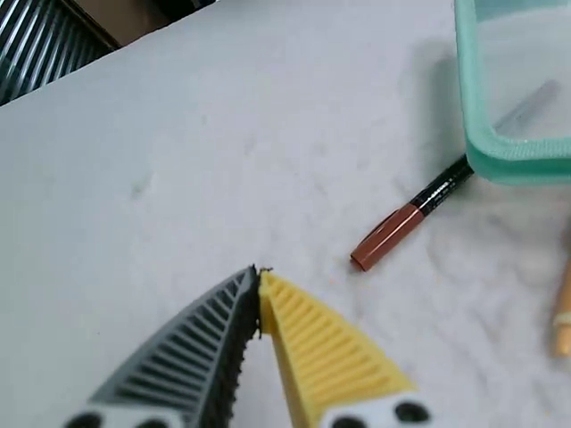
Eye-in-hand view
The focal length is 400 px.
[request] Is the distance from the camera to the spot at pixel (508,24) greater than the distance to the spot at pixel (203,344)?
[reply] yep
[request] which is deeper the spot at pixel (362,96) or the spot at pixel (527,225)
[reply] the spot at pixel (362,96)
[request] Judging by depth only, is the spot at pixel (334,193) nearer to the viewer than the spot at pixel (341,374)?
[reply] nope
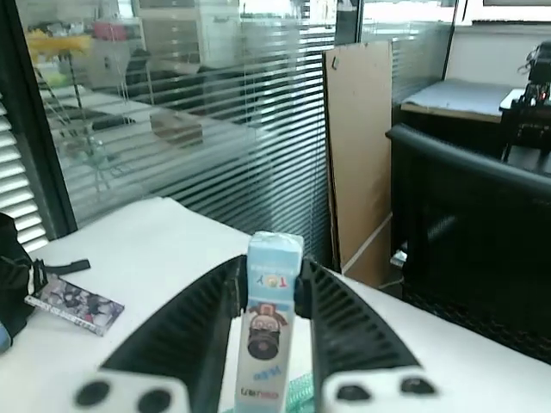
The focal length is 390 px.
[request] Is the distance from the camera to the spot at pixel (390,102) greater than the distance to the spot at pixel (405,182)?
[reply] yep
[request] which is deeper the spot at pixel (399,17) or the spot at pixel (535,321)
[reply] the spot at pixel (399,17)
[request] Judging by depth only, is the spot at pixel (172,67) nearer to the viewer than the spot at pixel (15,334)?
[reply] nope
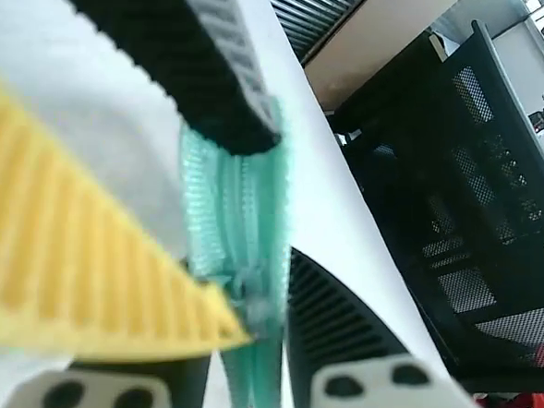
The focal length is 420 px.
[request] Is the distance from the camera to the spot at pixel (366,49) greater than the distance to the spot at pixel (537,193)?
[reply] yep
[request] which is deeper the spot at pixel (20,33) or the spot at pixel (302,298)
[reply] the spot at pixel (20,33)
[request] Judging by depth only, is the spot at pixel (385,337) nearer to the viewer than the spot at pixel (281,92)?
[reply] yep
